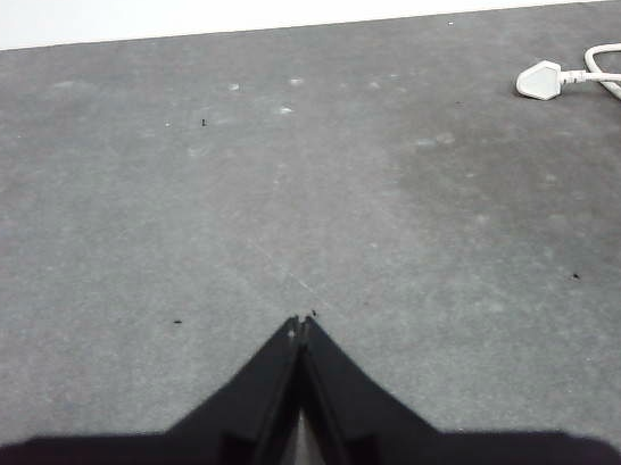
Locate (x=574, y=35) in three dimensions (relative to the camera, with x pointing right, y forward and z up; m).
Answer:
(0.306, 0.606, 0.228)

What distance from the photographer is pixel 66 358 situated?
0.841 ft

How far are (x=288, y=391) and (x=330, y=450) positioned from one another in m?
0.019

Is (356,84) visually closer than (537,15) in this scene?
Yes

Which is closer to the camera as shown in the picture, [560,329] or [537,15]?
[560,329]

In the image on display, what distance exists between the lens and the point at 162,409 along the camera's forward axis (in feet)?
0.762

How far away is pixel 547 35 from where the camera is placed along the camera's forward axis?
0.611 meters

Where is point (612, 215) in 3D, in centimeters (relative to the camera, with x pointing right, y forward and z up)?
(19.2, 33.4, 1.1)

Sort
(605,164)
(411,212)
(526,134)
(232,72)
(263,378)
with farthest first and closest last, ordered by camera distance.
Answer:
1. (232,72)
2. (526,134)
3. (605,164)
4. (411,212)
5. (263,378)

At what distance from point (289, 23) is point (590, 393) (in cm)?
57.8

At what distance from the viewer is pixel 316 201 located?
359 millimetres

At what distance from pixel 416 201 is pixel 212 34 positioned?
0.439 metres

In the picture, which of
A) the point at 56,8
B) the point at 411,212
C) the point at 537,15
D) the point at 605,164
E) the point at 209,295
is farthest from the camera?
the point at 537,15

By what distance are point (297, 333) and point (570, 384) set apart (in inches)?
6.81

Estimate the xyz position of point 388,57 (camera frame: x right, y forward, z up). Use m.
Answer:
(0.087, 0.577, 0.195)

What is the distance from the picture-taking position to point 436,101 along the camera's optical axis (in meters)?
0.481

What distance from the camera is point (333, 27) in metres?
0.672

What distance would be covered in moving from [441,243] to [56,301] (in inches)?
8.94

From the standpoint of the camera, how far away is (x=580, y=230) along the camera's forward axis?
1.062ft

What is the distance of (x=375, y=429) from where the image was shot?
80mm

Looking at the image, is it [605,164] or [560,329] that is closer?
[560,329]

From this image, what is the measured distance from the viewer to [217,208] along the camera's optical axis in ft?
1.165

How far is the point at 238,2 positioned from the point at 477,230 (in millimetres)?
472
